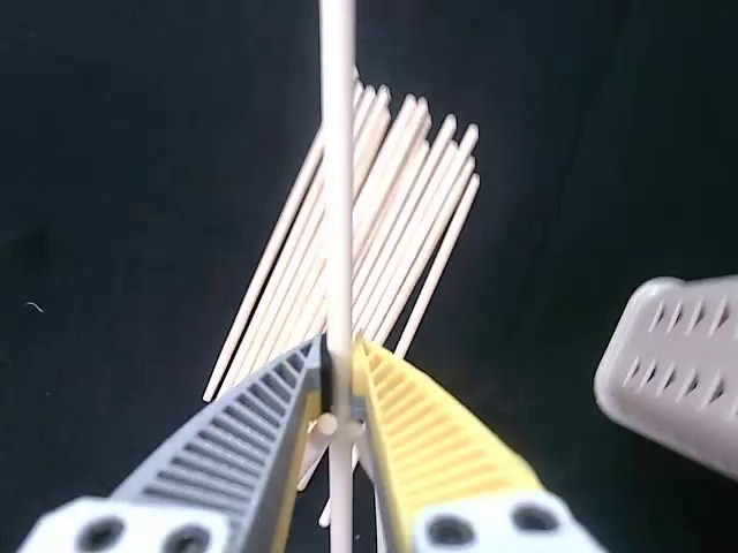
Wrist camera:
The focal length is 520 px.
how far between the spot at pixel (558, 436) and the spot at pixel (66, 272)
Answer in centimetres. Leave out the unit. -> 27.8
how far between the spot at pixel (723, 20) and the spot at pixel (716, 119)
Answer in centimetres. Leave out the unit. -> 5.3
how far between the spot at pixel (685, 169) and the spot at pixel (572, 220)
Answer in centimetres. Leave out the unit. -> 6.2
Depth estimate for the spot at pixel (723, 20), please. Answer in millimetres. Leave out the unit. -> 271
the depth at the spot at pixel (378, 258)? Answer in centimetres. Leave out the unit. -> 27.9
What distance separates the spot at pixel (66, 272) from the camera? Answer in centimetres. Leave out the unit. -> 29.3
